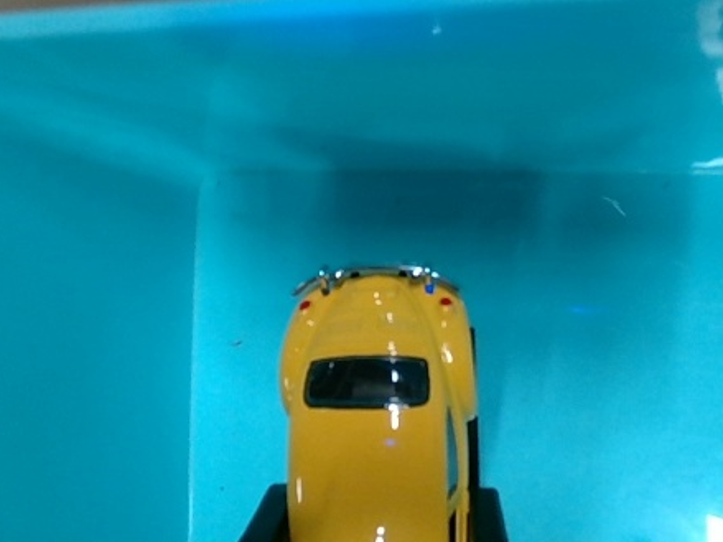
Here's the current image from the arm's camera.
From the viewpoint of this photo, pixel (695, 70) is 11 cm away.
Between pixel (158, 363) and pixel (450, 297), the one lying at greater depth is pixel (158, 363).
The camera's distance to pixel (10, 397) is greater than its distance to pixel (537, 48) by 6 cm.
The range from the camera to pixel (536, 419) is 19 cm.
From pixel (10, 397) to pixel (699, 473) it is 19 cm.
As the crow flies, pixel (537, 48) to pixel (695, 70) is 3 cm.
